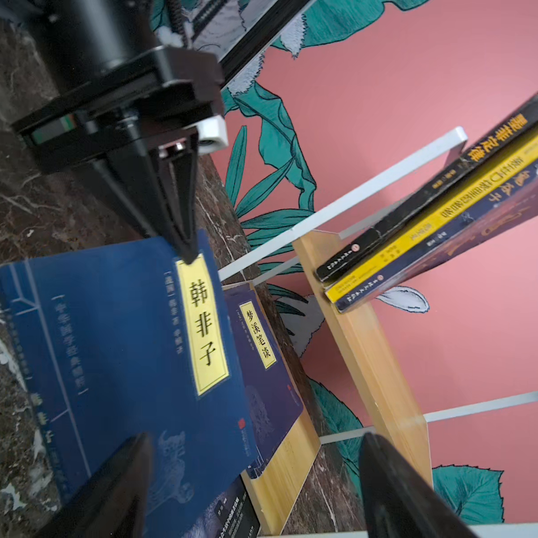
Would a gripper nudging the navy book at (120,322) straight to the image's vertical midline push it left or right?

right

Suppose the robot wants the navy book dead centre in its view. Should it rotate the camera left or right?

left

